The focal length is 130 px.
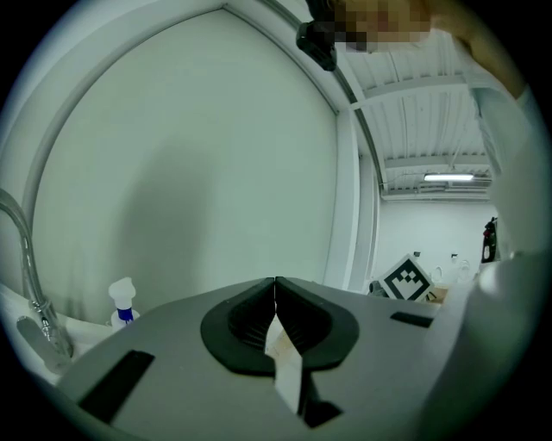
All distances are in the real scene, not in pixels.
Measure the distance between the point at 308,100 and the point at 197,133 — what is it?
1.029 m

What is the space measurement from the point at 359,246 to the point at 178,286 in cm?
209.4

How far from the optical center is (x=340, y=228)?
1056 millimetres

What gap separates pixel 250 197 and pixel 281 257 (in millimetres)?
344

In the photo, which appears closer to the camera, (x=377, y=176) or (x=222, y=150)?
(x=222, y=150)

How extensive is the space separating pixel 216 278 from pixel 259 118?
71.6 cm

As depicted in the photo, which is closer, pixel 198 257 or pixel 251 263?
pixel 198 257

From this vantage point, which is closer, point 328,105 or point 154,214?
point 154,214

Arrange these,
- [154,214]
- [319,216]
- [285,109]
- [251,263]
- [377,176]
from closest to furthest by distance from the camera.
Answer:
1. [154,214]
2. [251,263]
3. [285,109]
4. [319,216]
5. [377,176]

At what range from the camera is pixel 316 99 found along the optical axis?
0.971 meters

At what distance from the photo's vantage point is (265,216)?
1.872ft

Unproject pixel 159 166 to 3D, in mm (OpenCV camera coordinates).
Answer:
(-334, -149, 288)

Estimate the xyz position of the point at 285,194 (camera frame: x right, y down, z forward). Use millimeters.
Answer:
(53, -124, 663)

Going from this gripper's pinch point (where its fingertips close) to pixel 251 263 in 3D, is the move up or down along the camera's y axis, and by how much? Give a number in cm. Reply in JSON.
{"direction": "down", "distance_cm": 13.8}

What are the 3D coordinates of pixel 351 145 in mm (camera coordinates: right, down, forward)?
(777, -741, 1122)

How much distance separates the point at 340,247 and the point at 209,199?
1035 mm

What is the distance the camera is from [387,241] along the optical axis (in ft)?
10.505

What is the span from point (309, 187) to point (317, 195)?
4.94 inches

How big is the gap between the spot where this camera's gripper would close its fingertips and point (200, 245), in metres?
0.368

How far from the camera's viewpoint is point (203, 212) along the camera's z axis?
0.389 metres

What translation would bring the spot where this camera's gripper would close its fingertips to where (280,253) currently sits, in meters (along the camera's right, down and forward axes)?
(0.018, 0.127, 0.533)

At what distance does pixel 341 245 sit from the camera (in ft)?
3.341

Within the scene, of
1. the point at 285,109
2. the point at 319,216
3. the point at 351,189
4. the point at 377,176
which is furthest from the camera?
the point at 377,176

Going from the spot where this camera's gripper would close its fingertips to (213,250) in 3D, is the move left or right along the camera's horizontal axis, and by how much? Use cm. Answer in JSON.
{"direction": "left", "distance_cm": 21.8}

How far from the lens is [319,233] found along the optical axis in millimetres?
933

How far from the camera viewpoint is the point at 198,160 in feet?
1.209

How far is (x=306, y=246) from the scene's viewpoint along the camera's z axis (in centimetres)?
81.2
